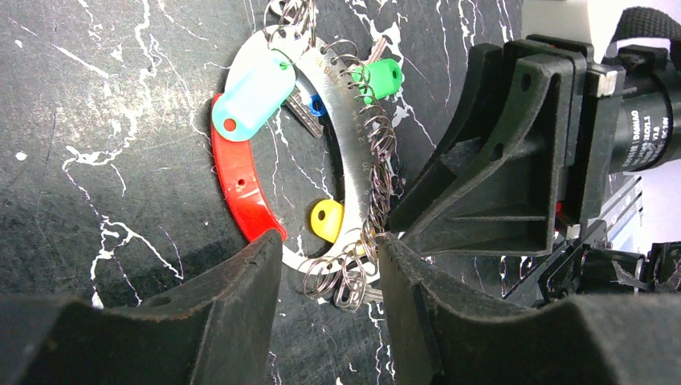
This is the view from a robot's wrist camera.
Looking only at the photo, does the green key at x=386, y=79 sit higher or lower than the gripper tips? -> higher
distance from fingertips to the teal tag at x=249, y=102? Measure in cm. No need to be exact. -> 7 centimeters
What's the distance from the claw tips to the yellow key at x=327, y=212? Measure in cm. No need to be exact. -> 5 centimeters
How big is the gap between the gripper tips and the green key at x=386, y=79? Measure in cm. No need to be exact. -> 12 centimeters
